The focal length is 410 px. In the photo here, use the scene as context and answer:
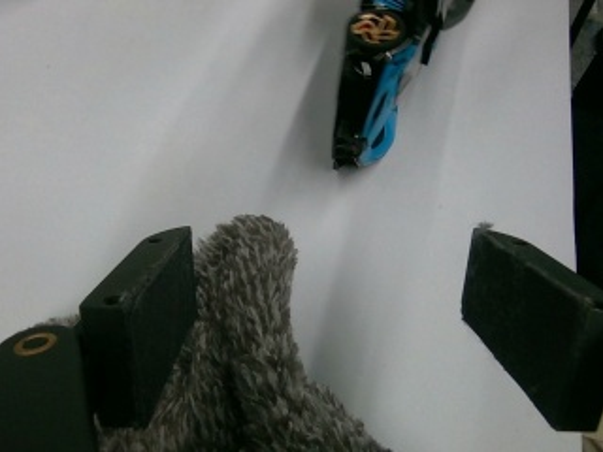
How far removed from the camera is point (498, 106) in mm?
226

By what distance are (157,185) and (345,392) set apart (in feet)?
0.40

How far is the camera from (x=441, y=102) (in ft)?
0.73

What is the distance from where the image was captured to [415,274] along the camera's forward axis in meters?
0.18

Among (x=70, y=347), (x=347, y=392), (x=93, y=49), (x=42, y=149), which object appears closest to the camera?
(x=70, y=347)

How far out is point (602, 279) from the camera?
26.6 centimetres

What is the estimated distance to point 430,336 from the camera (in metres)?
0.17

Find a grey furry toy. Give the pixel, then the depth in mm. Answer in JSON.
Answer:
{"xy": [247, 339], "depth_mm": 95}

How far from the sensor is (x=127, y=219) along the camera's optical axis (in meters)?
0.18

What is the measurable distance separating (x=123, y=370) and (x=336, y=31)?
227 millimetres

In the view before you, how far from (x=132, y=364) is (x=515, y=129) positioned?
0.730ft

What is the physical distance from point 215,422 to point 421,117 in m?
0.18

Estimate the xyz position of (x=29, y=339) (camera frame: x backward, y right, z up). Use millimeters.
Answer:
(-62, -42, -18)

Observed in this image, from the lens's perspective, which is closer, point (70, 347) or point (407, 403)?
point (70, 347)

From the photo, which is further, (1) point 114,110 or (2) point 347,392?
(1) point 114,110

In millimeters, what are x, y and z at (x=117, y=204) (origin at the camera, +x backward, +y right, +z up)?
(-181, -82, 10)

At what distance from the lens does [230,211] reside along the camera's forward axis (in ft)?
0.60

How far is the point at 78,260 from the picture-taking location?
0.553 feet
